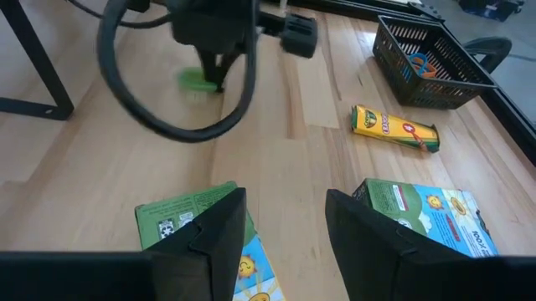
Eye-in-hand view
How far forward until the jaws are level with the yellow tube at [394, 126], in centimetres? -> 20.3 centimetres.
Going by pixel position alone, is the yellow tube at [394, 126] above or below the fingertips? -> Above.
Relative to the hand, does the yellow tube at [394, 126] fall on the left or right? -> Right.
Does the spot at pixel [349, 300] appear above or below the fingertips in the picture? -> Below.
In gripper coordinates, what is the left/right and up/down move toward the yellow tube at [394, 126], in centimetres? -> 13.5 centimetres to the right, 2.6 centimetres down.
